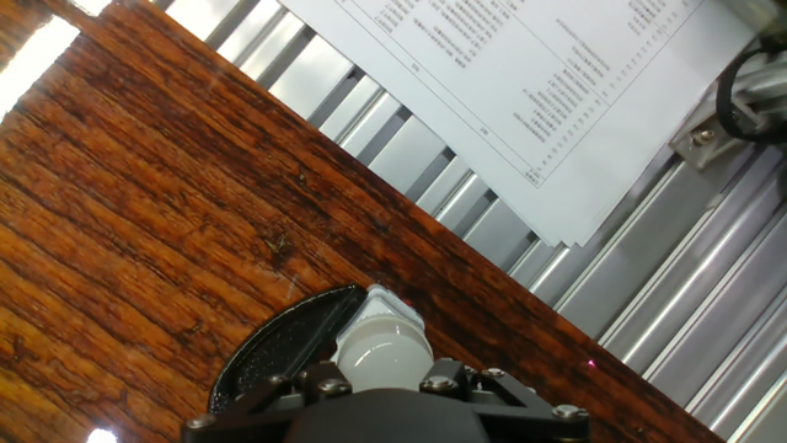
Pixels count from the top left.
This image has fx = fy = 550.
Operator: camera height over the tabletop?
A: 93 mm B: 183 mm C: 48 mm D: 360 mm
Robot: D
